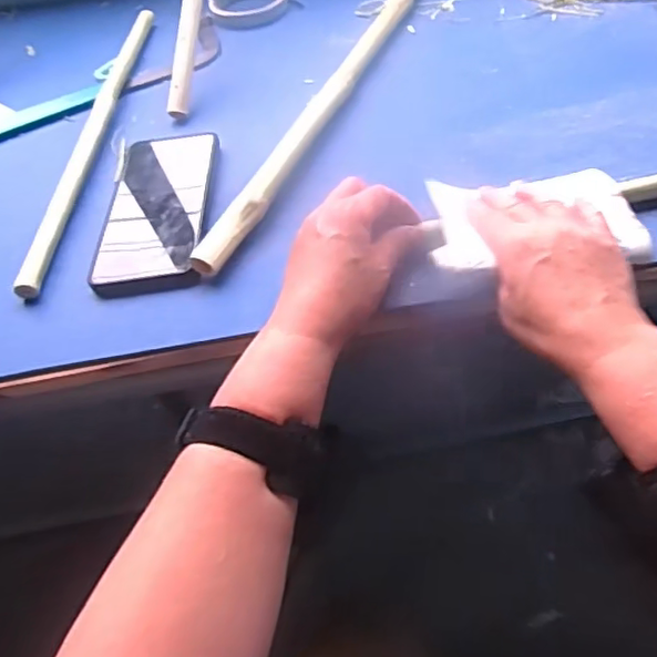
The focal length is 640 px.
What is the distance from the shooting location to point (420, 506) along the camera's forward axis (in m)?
1.264

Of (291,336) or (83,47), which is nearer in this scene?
(291,336)

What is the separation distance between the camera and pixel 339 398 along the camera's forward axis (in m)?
1.322

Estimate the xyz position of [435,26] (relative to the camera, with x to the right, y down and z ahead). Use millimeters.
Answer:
(117, -327, 633)

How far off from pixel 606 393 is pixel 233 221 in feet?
0.930

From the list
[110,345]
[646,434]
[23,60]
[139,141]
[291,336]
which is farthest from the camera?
[23,60]

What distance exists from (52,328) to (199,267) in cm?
10.7

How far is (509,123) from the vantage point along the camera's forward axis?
1.713 ft

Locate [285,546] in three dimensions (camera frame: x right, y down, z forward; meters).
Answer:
(-0.018, 0.108, 0.361)

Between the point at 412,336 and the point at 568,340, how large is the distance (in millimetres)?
961

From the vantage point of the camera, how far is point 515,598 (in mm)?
1151

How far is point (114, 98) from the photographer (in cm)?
61.4

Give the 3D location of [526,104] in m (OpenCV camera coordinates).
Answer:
(0.182, -0.205, 0.537)

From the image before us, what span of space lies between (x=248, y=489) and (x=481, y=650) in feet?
3.199

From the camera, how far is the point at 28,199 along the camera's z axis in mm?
574

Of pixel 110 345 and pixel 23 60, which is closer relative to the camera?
pixel 110 345

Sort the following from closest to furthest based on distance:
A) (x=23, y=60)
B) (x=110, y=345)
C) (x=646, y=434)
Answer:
(x=646, y=434) < (x=110, y=345) < (x=23, y=60)

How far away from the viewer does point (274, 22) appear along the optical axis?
699 mm

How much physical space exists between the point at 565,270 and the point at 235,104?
39.3 centimetres

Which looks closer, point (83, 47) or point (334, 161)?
point (334, 161)

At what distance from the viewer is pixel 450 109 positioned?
54.4 cm

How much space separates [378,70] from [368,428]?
85.4 cm

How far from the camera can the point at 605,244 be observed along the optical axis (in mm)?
371
